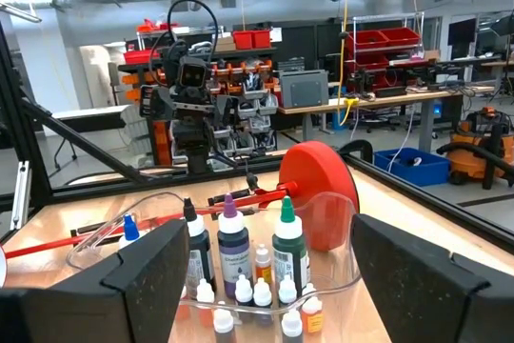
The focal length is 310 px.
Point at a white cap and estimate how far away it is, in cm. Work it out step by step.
Position in the image: (244, 292)
Edges: (244, 274), (244, 302)
Size in pixels = 302 − 274 = 28 px
Real size ≈ 2.7 cm
Distance = focal length × real size ÷ size in pixels = 310 × 2.7 ÷ 28 = 29.9 cm
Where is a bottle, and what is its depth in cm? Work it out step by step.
Position in the image: (233, 233)
Edges: (219, 247), (249, 244)
Size in pixels = √((249 − 219)² + (247 − 244)²) = 30 px
Real size ≈ 3.2 cm
Distance = focal length × real size ÷ size in pixels = 310 × 3.2 ÷ 30 = 33.1 cm
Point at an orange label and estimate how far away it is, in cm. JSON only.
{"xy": [315, 319], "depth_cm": 29.8}
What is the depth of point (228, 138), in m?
2.558
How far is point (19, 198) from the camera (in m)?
0.628
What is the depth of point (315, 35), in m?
4.948
